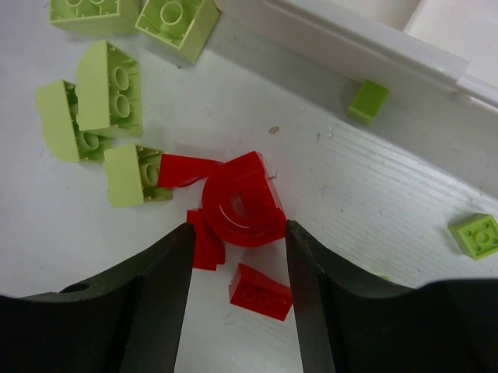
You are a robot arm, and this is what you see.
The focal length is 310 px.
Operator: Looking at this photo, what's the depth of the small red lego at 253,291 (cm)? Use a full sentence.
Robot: The small red lego at 253,291 appears at a camera distance of 15.9 centimeters.
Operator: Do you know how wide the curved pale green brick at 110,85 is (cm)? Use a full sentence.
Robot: The physical width of the curved pale green brick at 110,85 comes out to 3.7 centimeters.
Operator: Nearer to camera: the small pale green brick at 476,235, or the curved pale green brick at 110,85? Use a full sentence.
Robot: Looking at the small pale green brick at 476,235 and the curved pale green brick at 110,85, the camera sits closer to the small pale green brick.
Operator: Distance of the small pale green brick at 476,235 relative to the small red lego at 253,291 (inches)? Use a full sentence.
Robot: From the small red lego at 253,291 to the small pale green brick at 476,235 it is 4.3 inches.
